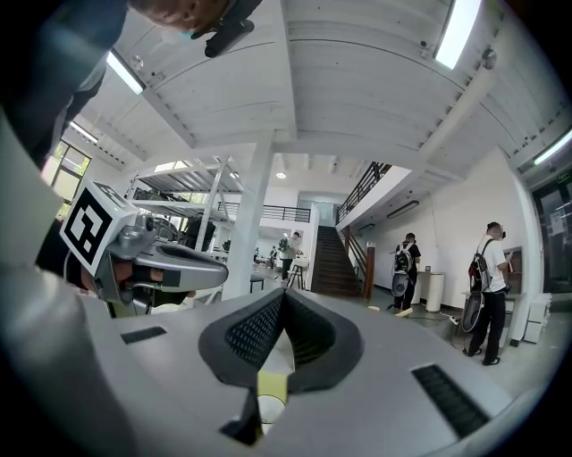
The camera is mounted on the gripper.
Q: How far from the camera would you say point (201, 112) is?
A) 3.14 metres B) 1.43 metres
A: B) 1.43 metres
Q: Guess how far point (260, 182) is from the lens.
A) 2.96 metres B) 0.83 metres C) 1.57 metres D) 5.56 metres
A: C) 1.57 metres
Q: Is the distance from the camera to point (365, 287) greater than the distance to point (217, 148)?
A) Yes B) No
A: A) Yes
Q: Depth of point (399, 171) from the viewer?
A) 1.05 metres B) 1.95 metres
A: B) 1.95 metres
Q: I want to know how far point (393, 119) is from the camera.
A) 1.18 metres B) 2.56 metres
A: A) 1.18 metres
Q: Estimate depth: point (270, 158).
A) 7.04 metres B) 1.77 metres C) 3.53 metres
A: B) 1.77 metres
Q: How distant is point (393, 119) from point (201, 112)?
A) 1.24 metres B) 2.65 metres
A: B) 2.65 metres
